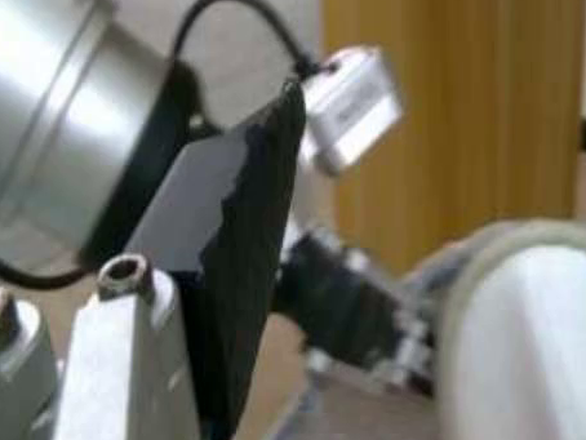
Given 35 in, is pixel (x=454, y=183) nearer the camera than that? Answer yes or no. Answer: Yes
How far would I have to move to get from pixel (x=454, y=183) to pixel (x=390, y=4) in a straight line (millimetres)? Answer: About 165 mm
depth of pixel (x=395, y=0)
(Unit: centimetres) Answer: About 50.0 cm
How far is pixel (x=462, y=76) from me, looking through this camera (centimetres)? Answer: About 56.8 cm
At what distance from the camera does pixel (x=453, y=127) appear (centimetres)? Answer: About 57.5 cm
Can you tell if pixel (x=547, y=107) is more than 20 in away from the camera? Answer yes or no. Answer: Yes
